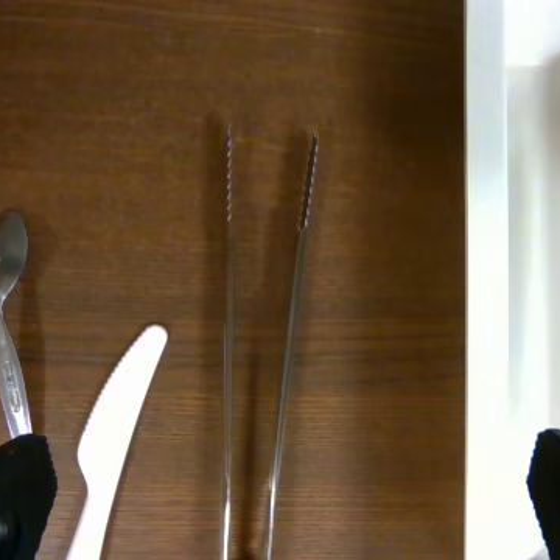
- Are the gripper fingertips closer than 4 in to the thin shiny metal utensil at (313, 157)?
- No
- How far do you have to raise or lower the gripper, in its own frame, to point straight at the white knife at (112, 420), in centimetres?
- Down by 9.1 cm
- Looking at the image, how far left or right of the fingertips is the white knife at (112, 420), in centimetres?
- Left by 8.5 cm
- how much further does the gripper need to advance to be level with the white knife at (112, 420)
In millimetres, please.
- About 113 mm
